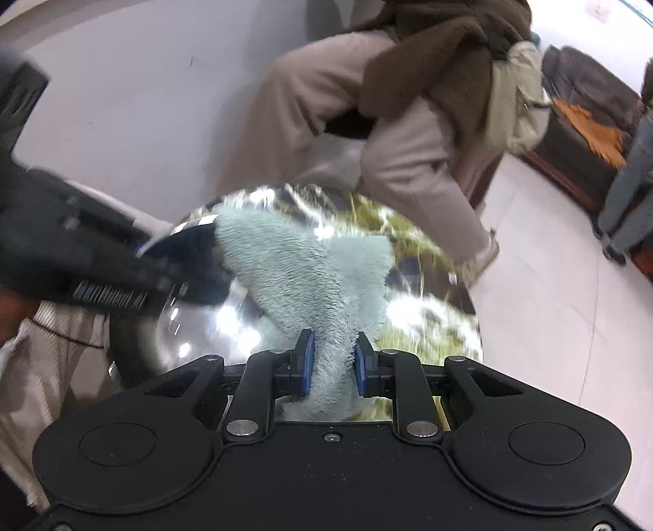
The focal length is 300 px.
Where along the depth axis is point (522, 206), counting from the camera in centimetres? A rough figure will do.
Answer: 117
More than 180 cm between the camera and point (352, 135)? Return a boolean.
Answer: false
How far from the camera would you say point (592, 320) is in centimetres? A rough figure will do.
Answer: 84
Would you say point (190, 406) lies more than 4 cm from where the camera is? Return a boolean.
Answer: true
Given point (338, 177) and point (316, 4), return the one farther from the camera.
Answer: point (338, 177)
